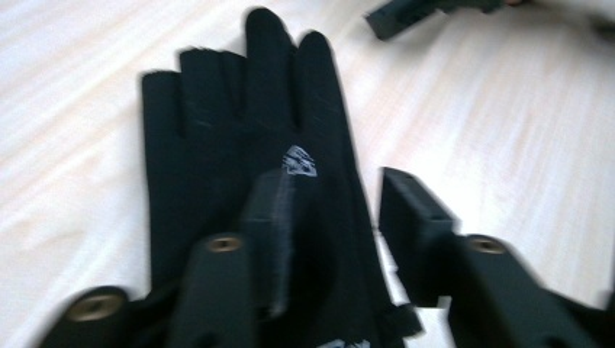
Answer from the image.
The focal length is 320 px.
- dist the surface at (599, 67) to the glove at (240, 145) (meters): 0.275
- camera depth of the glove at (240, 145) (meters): 0.154
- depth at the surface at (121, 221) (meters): 0.143
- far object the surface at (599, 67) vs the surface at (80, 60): surface at (599, 67)
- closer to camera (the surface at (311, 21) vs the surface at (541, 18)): surface at (311, 21)
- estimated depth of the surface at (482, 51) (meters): 0.226
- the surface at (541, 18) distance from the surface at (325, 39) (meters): 0.189
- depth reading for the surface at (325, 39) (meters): 0.198
